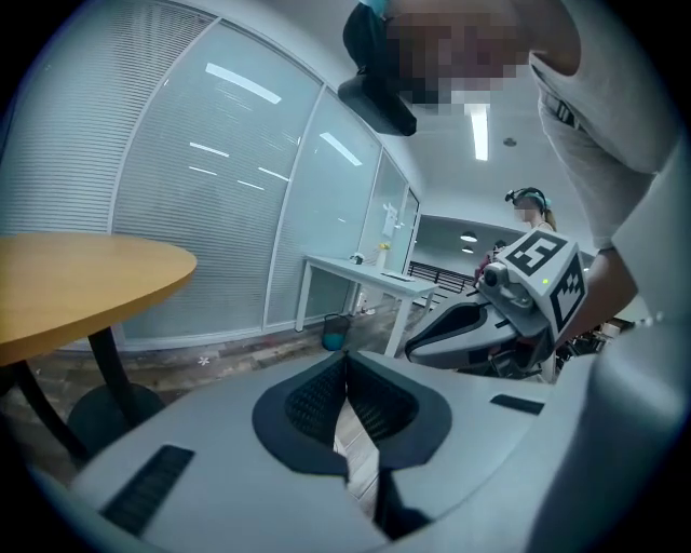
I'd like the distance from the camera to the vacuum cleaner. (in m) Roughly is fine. This photo doesn't show any vacuum cleaner.
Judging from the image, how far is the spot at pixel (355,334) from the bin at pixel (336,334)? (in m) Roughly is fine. ~0.4 m.
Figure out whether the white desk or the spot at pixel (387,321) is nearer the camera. The white desk.
